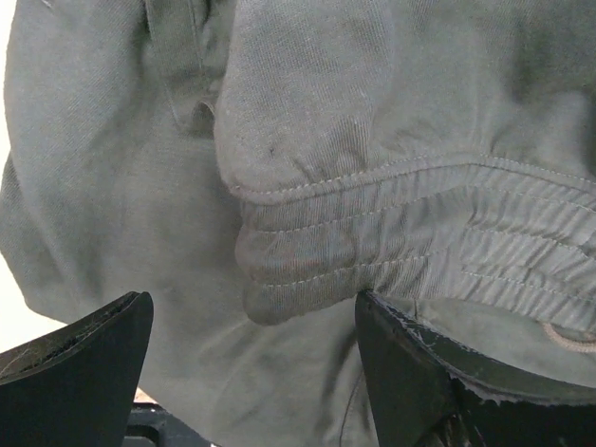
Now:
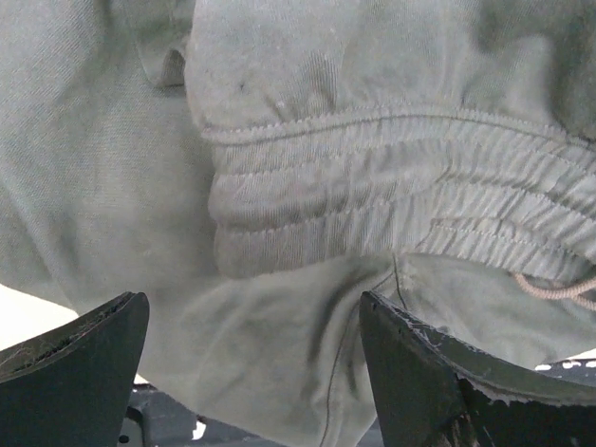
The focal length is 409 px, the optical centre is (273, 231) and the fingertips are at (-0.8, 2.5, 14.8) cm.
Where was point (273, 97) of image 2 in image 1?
[302, 160]
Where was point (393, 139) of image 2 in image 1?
[429, 191]
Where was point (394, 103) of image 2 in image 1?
[431, 155]
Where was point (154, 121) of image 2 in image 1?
[181, 161]
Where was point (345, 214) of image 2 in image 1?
[376, 265]
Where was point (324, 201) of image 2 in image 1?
[353, 254]
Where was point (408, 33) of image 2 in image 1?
[440, 84]
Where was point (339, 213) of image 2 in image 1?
[369, 264]
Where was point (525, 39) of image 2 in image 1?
[560, 94]
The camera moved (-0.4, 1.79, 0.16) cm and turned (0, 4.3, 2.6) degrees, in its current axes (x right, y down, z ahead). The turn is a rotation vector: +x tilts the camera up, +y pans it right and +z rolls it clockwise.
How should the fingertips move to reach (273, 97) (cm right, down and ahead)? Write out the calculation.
Match in image 1: (302, 160)
Lens distortion: small
With the camera's turn undone = (302, 160) rotated by (0, -4.3, -2.6) degrees = (268, 160)
Parallax in y = 160 - 97 = 63 px
Pixels from centre = 160 - 231 = -71 px
Depth = (focal length × move down - pixels from centre × move ahead) / parallax = (409 × 1.79 - (-71) × 0.16) / 63 = (732.11 - (-11.36)) / 63 = 743.47 / 63 = 11.8 cm
Right of the camera = (x - centre x) × depth / focal length = (273 - 273) × 11.8 / 409 = 0.0 cm
Down from the camera = (y - centre y) × depth / focal length = (97 - 231) × 11.8 / 409 = -3.9 cm
Offset = (right, down, depth) - fingertips = (0.0, -3.9, 11.8) - (-0.8, 2.5, 14.8) = (0.8, -6.4, -3.0) cm
Between the fingers? no
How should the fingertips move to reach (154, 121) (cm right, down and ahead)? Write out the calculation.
Match in image 1: (181, 161)
Lens distortion: small
With the camera's turn undone = (181, 161) rotated by (0, -4.3, -2.6) degrees = (145, 165)
Parallax in y = 165 - 121 = 44 px
Pixels from centre = 165 - 231 = -66 px
Depth = (focal length × move down - pixels from centre × move ahead) / parallax = (409 × 1.79 - (-66) × 0.16) / 44 = (732.11 - (-10.56)) / 44 = 742.67 / 44 = 16.9 cm
Right of the camera = (x - centre x) × depth / focal length = (154 - 273) × 16.9 / 409 = -4.9 cm
Down from the camera = (y - centre y) × depth / focal length = (121 - 231) × 16.9 / 409 = -4.5 cm
Offset = (right, down, depth) - fingertips = (-4.9, -4.5, 16.9) - (-0.8, 2.5, 14.8) = (-4.1, -7.0, 2.1) cm
Between the fingers? no
